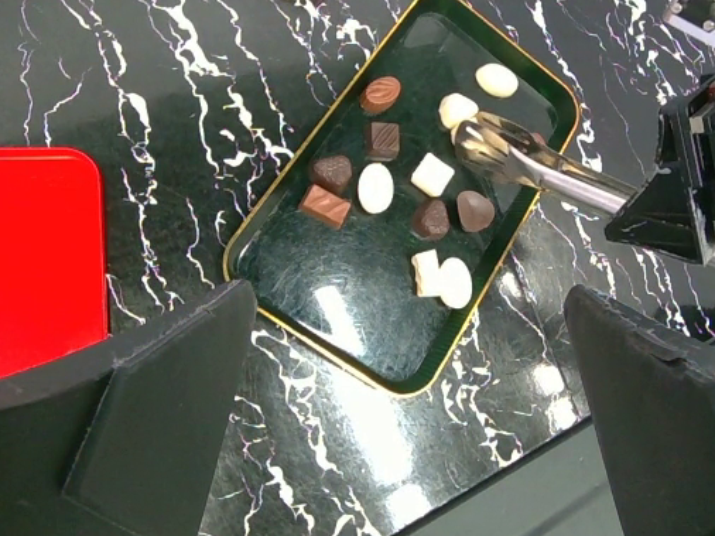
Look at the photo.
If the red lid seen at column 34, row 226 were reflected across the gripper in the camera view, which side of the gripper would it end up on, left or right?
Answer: right
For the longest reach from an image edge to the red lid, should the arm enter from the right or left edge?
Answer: right
